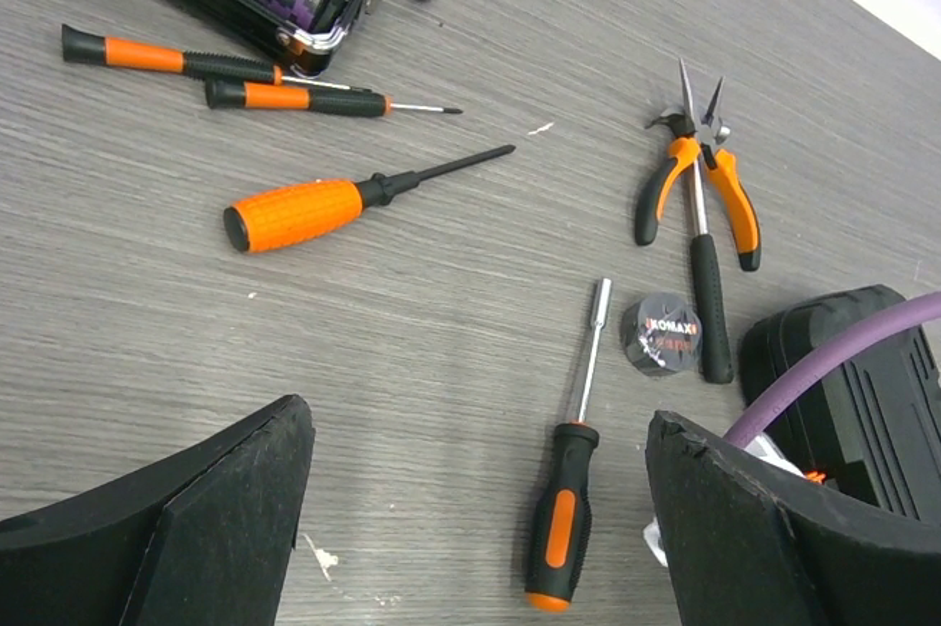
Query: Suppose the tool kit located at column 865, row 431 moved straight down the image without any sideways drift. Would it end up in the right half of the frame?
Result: yes
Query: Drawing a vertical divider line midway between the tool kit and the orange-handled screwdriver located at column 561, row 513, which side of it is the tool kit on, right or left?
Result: right
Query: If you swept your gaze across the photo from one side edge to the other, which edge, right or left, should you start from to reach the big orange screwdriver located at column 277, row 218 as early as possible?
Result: left
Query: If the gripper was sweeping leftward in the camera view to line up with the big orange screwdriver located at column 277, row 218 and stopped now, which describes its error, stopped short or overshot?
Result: stopped short
